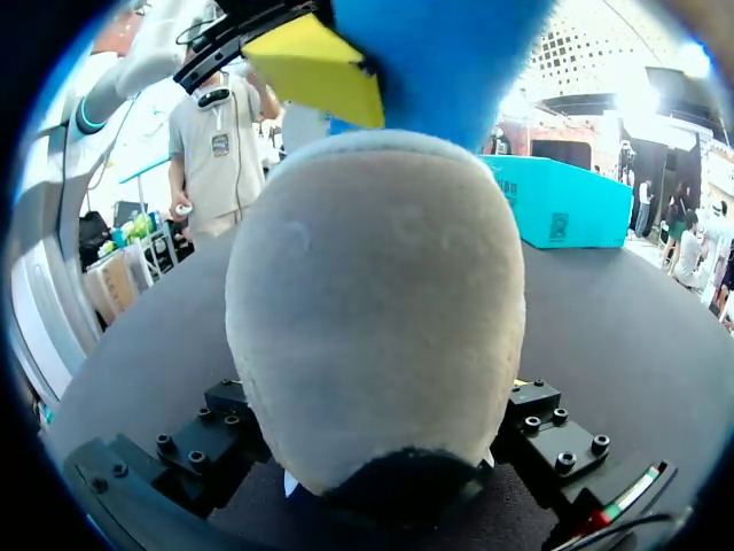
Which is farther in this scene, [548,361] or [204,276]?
[204,276]

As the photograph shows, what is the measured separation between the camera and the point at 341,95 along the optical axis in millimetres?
39

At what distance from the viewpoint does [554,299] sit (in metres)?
0.201

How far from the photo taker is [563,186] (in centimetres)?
27.0

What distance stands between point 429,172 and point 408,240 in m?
0.014

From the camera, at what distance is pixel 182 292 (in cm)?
24.7

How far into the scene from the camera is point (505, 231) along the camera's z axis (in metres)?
0.047

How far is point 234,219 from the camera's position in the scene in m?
0.813

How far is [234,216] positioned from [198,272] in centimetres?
64.3

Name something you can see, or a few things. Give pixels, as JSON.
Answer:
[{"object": "insole", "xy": [447, 57]}]

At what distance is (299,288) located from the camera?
0.139ft

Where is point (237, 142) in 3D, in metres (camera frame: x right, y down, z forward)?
(-0.590, -0.565, 0.725)

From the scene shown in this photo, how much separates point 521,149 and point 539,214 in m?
5.794

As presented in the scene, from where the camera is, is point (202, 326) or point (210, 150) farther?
point (210, 150)

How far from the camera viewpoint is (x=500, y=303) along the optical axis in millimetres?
47

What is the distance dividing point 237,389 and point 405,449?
63 mm

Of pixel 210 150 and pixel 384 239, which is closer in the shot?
pixel 384 239

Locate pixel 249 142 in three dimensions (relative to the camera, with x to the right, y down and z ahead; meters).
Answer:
(-0.560, -0.582, 0.769)
